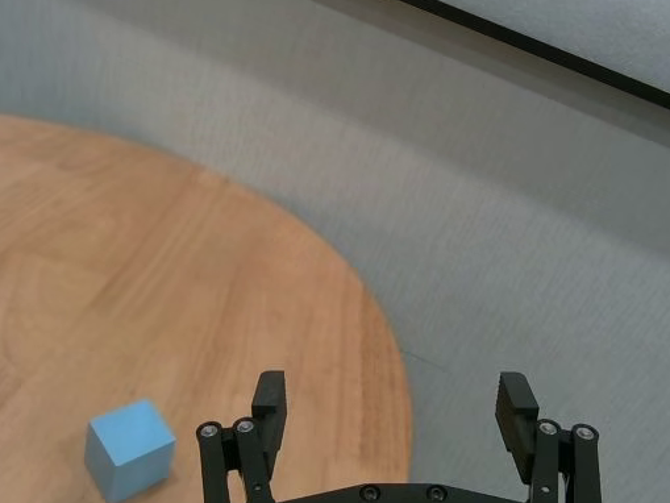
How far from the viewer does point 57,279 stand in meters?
0.37

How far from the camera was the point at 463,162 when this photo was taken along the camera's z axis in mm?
512

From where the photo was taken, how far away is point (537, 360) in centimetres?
57.1

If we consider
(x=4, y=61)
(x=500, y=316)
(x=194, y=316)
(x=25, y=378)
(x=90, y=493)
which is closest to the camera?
(x=90, y=493)

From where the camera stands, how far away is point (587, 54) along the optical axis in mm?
427

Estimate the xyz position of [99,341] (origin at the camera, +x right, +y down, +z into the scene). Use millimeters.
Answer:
(-149, 57, 334)

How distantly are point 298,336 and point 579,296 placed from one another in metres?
0.31

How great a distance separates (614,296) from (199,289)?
0.41m

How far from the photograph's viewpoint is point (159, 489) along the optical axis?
0.866 ft

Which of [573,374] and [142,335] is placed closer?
[142,335]

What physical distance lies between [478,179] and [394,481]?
0.31 m

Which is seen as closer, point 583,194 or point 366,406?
point 366,406

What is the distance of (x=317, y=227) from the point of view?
590mm

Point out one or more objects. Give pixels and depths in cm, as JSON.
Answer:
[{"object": "blue block", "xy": [129, 450], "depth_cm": 24.4}]

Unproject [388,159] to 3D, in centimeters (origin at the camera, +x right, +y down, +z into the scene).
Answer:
(5.6, -9.4, 53.4)

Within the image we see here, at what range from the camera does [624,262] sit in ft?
1.64

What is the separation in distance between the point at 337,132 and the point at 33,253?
11.74 inches

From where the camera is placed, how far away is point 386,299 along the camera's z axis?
0.60 metres
